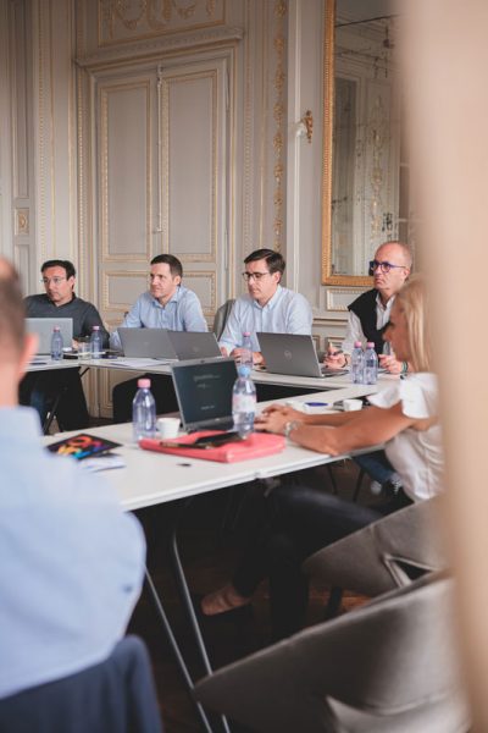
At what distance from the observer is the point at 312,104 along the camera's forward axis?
20.2 feet

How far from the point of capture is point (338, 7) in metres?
5.99

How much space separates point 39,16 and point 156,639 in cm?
594

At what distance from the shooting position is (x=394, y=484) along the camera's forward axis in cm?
416

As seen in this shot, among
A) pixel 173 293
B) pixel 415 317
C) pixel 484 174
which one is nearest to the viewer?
pixel 484 174

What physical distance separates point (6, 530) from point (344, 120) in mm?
5450

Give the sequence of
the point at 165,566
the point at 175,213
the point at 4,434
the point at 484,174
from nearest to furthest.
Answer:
the point at 484,174 → the point at 4,434 → the point at 165,566 → the point at 175,213

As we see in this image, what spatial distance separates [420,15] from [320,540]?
7.96ft

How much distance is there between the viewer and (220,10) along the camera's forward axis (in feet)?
21.7

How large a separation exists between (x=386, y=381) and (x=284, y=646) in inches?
118

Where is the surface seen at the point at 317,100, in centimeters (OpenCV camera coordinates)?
(51, -183, 613)

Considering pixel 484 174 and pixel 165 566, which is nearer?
pixel 484 174

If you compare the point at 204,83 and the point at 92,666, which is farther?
the point at 204,83

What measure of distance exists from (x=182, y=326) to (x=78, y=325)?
2.37 feet

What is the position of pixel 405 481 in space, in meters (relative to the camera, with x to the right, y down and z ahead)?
(0.46, 0.33, 2.56)

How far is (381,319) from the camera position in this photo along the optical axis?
194 inches

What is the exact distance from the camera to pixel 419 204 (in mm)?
262

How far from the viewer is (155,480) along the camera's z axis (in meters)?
2.36

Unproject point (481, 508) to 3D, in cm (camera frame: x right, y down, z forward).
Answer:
(7, 4, 26)

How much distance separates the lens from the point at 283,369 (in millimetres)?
4535

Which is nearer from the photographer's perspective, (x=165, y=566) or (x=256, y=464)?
(x=256, y=464)

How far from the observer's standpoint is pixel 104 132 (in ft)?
24.2

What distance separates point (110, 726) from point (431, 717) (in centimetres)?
64
